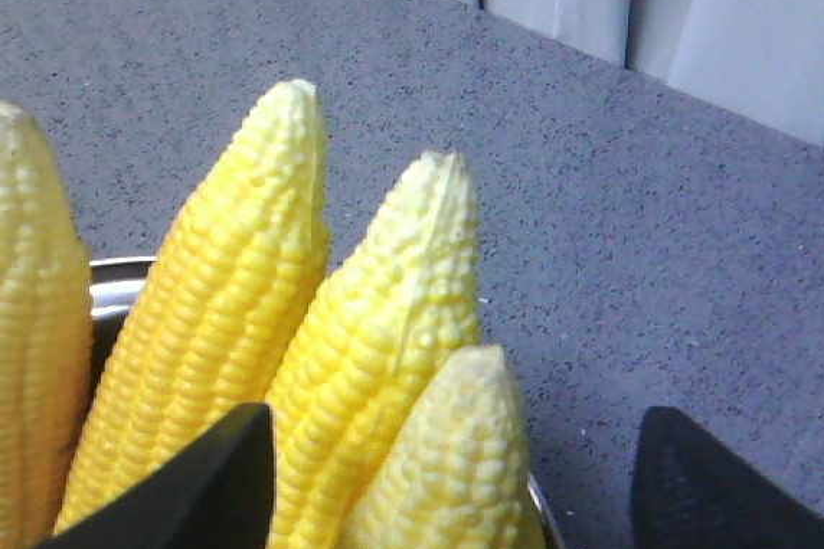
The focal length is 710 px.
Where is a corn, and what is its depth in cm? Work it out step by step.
Location: (235, 277)
Edges: (145, 287), (282, 355)
Apparent size = √((282 − 145)² + (355 − 287)²) = 153 px
Physical size ≈ 3.7 cm
Depth = focal length × physical size ÷ apparent size = 710 × 3.7 ÷ 153 = 17.2 cm
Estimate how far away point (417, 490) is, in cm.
11.6
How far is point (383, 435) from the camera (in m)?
0.14
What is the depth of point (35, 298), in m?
0.16
